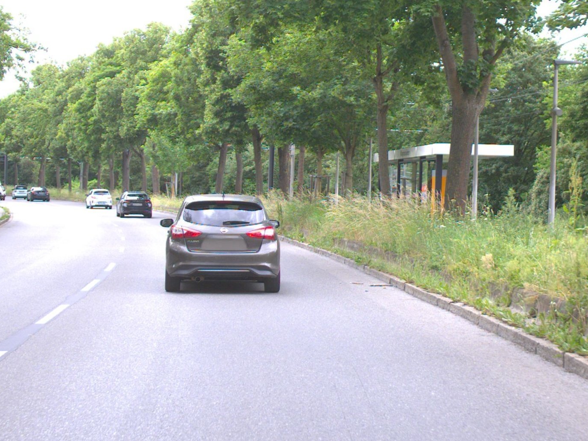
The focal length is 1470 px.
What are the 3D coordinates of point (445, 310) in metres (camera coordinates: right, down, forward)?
(2.02, 1.19, 19.72)

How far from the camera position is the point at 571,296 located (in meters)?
15.7

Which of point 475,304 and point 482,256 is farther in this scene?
point 482,256

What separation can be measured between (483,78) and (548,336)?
52.4 feet

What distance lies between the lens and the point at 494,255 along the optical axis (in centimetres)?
1947

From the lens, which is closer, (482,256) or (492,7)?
(482,256)

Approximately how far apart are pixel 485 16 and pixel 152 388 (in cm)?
1987

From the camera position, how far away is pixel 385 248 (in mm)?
31530

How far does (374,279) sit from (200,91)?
49.7 meters

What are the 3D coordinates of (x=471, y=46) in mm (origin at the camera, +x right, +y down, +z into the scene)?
(3968, -3851, 32898)

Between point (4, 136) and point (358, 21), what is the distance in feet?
134

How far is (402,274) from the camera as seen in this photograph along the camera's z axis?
86.0 ft

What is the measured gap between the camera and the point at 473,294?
19101 millimetres

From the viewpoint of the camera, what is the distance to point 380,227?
35.0 metres

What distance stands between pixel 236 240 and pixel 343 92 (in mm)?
23243

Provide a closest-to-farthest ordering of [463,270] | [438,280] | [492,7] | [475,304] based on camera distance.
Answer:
[475,304] < [463,270] < [438,280] < [492,7]

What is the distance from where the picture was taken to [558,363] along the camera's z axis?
13.6 meters

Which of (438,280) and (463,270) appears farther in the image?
(438,280)

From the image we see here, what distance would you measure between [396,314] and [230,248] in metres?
3.69

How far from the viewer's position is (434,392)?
1151 centimetres

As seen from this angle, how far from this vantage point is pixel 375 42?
3289cm

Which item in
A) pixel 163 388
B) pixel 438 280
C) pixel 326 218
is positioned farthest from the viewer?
pixel 326 218

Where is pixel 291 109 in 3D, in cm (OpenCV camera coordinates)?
(-9, -338, 4536)
